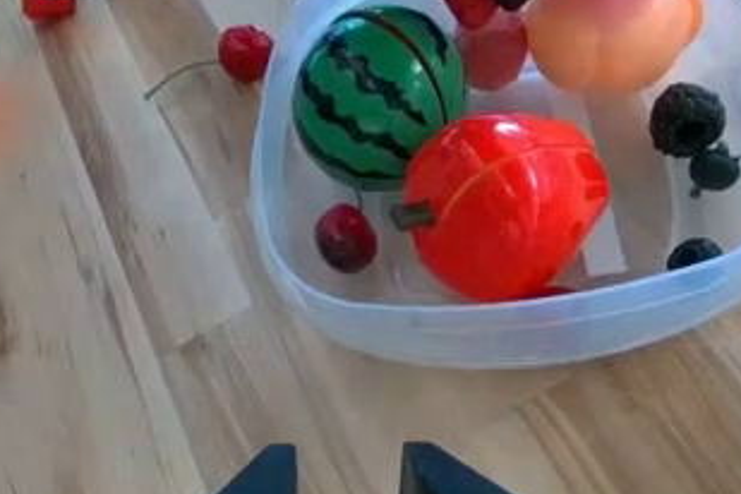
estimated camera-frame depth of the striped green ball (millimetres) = 272
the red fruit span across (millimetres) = 57
